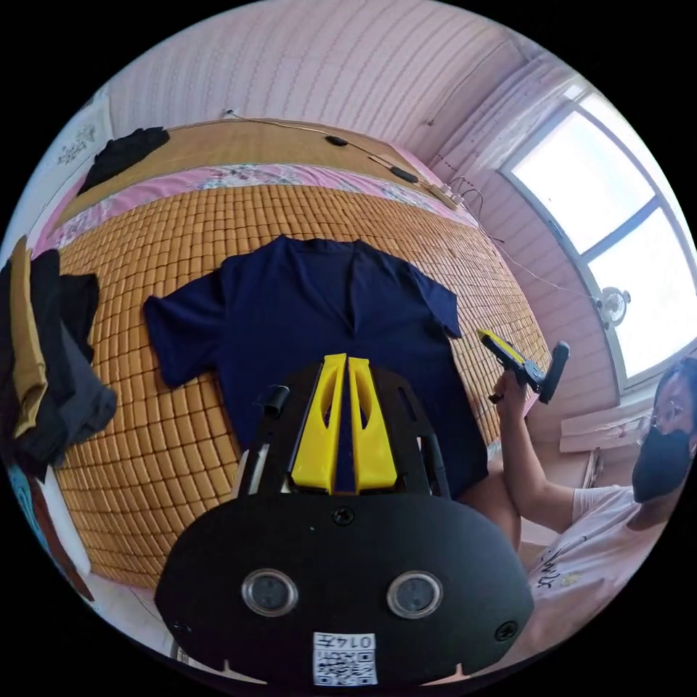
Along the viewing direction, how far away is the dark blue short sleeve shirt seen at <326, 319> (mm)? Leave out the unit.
404
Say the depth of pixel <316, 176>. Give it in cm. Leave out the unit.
59.9
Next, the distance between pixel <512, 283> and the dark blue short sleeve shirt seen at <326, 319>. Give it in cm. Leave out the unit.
120.9
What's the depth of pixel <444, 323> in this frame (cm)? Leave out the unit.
52.2
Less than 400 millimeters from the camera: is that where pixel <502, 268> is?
no
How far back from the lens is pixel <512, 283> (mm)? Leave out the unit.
959
